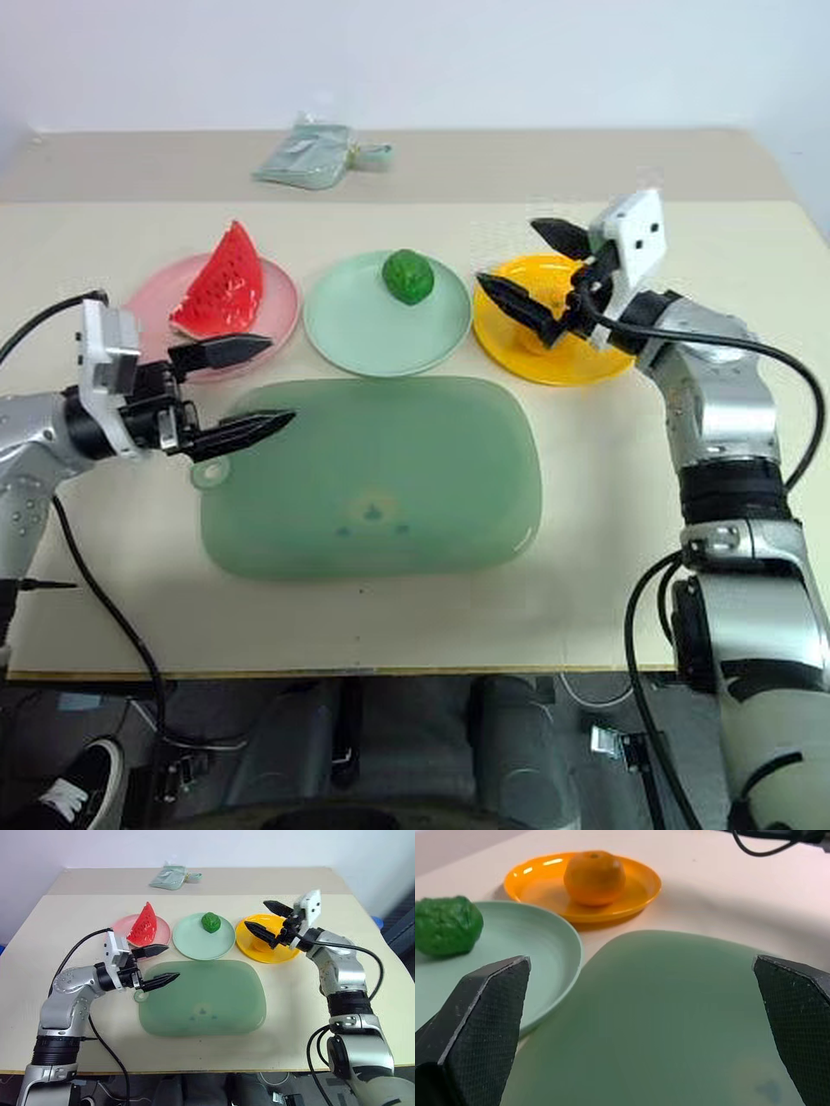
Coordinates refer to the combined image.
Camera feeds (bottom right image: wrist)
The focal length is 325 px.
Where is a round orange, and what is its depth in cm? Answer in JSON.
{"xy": [594, 877], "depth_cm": 35.7}
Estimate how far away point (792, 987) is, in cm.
8.1
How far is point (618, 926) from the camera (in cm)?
35.3
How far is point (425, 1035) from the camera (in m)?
0.061
